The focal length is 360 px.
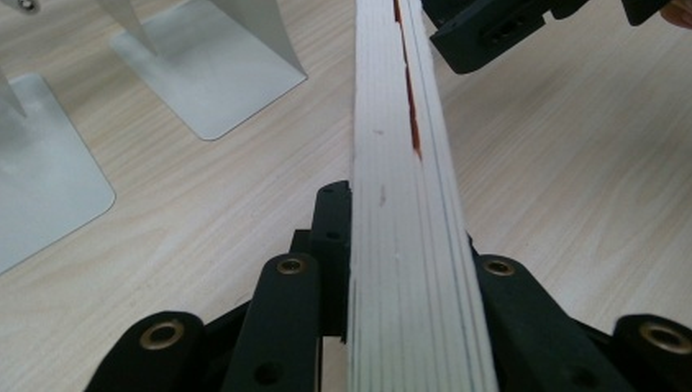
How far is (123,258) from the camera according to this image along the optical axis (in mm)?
188

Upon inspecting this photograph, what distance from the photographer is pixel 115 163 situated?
0.216 metres

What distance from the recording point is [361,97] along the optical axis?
9.9 cm

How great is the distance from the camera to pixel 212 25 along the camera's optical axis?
278 mm

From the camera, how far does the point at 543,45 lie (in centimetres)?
27.5

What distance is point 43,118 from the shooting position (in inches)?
9.07

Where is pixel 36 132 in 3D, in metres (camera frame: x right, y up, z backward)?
(-0.198, 0.041, -0.226)

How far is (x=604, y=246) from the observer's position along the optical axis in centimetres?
19.7

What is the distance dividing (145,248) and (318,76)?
15.8 cm

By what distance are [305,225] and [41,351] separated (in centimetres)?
13.7

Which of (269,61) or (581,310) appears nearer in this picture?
(581,310)

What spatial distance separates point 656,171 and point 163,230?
0.299 m

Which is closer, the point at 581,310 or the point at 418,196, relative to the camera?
the point at 418,196

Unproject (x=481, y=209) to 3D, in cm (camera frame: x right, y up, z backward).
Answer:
(7.9, -0.8, -20.7)

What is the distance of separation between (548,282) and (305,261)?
16.2cm

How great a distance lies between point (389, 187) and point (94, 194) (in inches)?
7.84

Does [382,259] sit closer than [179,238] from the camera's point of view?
Yes

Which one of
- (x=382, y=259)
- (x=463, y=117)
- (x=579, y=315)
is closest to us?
(x=382, y=259)

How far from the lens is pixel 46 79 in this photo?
0.248 m

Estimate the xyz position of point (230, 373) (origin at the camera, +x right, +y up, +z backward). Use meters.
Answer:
(-0.017, -0.025, -0.051)

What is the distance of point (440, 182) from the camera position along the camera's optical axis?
8.2 cm

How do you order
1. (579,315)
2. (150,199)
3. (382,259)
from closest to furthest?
(382,259) < (579,315) < (150,199)

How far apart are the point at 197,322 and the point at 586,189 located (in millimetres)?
230
